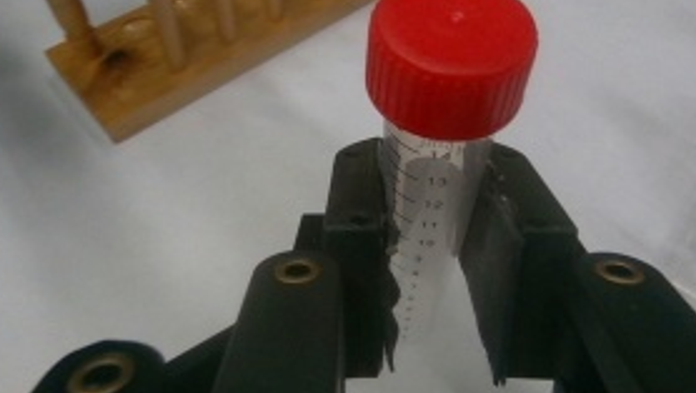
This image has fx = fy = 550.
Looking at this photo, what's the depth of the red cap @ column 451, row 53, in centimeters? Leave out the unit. 5.3
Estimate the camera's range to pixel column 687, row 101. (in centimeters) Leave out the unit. 28.3
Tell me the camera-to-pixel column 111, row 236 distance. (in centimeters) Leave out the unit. 23.8
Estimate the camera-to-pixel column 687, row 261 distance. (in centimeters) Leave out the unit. 23.0
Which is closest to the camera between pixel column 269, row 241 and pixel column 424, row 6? pixel column 424, row 6
